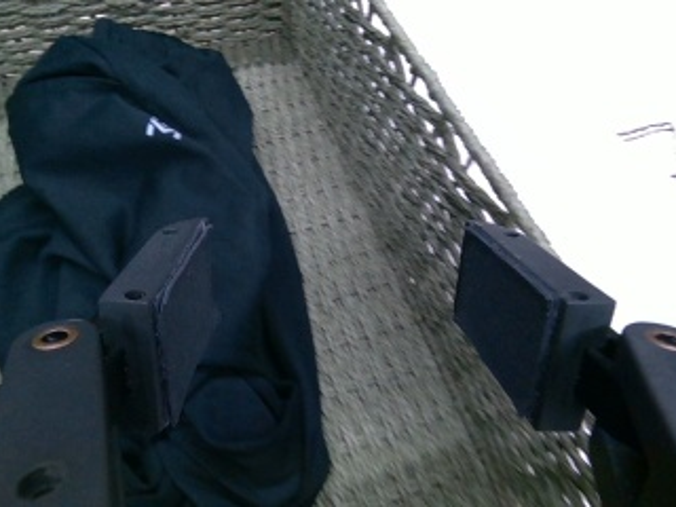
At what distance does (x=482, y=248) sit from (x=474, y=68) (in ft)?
1.03

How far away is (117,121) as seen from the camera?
21.9 centimetres

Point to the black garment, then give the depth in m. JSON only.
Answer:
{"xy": [144, 212], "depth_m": 0.217}

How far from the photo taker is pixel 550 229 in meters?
0.30

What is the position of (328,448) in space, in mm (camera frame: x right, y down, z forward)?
(-5, 97, 228)

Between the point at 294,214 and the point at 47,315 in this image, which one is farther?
the point at 294,214

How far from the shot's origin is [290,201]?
11.78 inches

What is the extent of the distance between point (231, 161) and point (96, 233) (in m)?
0.07

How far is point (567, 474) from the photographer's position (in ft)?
0.58

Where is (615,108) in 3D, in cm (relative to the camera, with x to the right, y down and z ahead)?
(20.7, -10.8, 35.6)

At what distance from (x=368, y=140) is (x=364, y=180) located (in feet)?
0.09

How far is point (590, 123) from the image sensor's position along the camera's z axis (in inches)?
13.60

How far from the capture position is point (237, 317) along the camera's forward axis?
0.19 metres

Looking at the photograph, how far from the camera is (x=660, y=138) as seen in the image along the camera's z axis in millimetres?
343

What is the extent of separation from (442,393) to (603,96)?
0.27m

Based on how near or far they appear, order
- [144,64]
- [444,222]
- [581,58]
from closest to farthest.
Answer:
[444,222] → [144,64] → [581,58]

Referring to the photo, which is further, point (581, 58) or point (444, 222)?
point (581, 58)

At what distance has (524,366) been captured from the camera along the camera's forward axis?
84 millimetres
